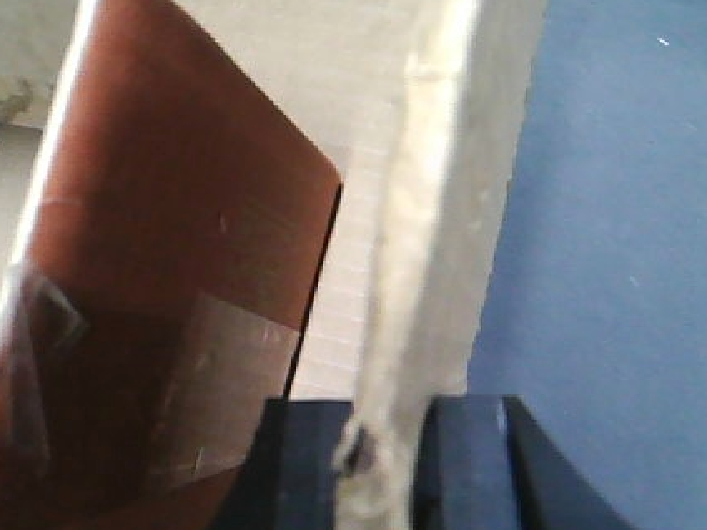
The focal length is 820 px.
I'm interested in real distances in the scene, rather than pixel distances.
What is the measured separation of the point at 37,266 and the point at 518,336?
0.464 meters

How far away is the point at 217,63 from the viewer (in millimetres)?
155

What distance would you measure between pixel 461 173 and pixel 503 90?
2.6cm

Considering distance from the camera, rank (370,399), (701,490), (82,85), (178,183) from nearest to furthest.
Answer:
(370,399)
(82,85)
(178,183)
(701,490)

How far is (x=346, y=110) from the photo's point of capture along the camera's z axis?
29.3cm

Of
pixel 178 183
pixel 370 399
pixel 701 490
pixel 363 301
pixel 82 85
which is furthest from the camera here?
pixel 701 490

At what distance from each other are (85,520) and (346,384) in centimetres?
10.2

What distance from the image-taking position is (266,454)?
0.096 m

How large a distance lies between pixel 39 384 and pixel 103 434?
0.024m

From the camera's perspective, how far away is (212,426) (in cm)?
19.2

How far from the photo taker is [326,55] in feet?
0.967

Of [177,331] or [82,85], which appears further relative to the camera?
[177,331]

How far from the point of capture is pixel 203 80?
15.1 cm

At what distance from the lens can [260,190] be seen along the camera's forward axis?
0.599 feet

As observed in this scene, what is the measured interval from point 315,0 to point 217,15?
0.036m

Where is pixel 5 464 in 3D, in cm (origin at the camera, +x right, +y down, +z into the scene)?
(-4.9, 2.8, 12.1)

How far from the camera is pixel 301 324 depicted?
0.837 ft

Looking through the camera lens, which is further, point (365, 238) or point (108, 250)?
point (365, 238)

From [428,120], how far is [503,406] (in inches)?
1.47

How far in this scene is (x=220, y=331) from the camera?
0.584ft

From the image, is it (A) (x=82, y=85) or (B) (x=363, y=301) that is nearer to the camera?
(A) (x=82, y=85)

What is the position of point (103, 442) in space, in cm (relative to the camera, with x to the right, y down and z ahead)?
(-4.2, 3.0, 14.5)

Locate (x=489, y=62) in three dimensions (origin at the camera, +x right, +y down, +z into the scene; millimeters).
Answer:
(16, -24, 96)
